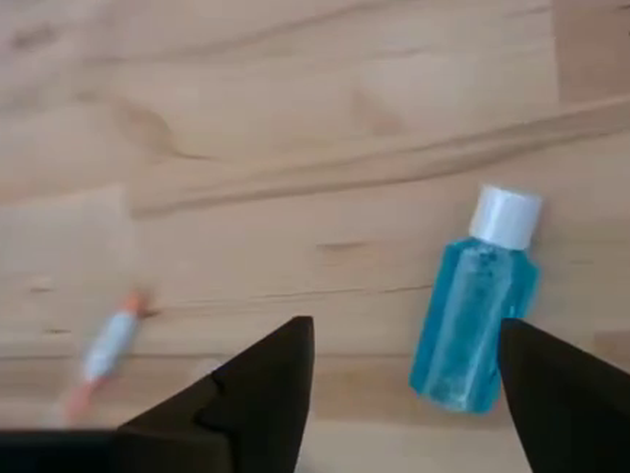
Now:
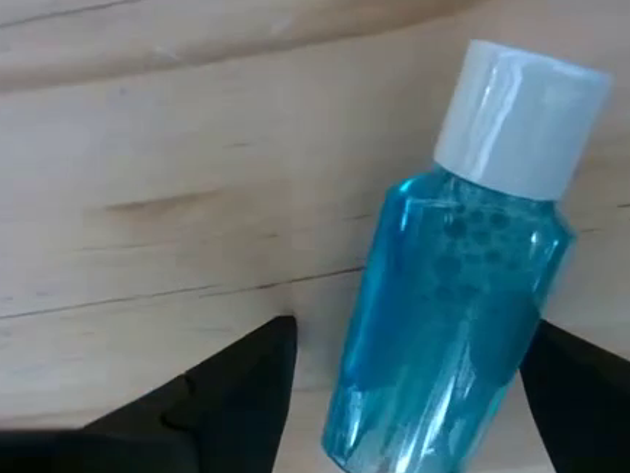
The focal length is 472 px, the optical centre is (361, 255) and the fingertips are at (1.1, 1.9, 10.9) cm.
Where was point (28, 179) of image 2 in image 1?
[288, 232]
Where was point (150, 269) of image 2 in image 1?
[335, 277]
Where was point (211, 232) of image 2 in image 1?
[366, 261]
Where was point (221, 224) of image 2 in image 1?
[372, 257]
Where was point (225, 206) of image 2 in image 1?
[375, 249]
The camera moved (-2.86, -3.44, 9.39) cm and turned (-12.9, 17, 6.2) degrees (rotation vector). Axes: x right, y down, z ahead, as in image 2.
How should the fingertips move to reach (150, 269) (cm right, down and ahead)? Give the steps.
Match in image 1: (335, 277)
Lens distortion: small
With the camera's turn undone = (335, 277) rotated by (12.9, -17, -6.2) degrees = (183, 178)
Shift in y = 178 - 269 = -91 px
Pixels from centre = 178 - 255 = -77 px
Depth = (focal length * move down - pixels from centre * move ahead) / shift = (472 * (-3.44) - (-77) * 9.39) / (-91) = (-1623.68 - (-723.03)) / (-91) = -900.65 / (-91) = 9.9 cm
Right of the camera = (x - centre x) * depth / focal length = (150 - 361) * 9.9 / 472 = -4.4 cm
Down from the camera = (y - centre y) * depth / focal length = (269 - 255) * 9.9 / 472 = 0.3 cm
From the fingertips = (right, down, depth) - fingertips = (-4.4, 0.3, 9.9) - (1.1, 1.9, 10.9) = (-5.5, -1.6, -1.0) cm
Would the fingertips close on that exact spot? no
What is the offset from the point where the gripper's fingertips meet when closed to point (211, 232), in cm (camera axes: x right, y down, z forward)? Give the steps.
Match in image 1: (366, 261)
Lens distortion: small
With the camera's turn undone = (366, 261) rotated by (12.9, -17, -6.2) degrees = (215, 158)
Shift in y = 158 - 232 = -74 px
Pixels from centre = 158 - 255 = -97 px
Depth = (focal length * move down - pixels from centre * move ahead) / shift = (472 * (-3.44) - (-97) * 9.39) / (-74) = (-1623.68 - (-910.83)) / (-74) = -712.85 / (-74) = 9.6 cm
Right of the camera = (x - centre x) * depth / focal length = (211 - 361) * 9.6 / 472 = -3.1 cm
Down from the camera = (y - centre y) * depth / focal length = (232 - 255) * 9.6 / 472 = -0.5 cm
From the fingertips = (right, down, depth) - fingertips = (-3.1, -0.5, 9.6) - (1.1, 1.9, 10.9) = (-4.2, -2.4, -1.3) cm
Would the fingertips close on that exact spot? no
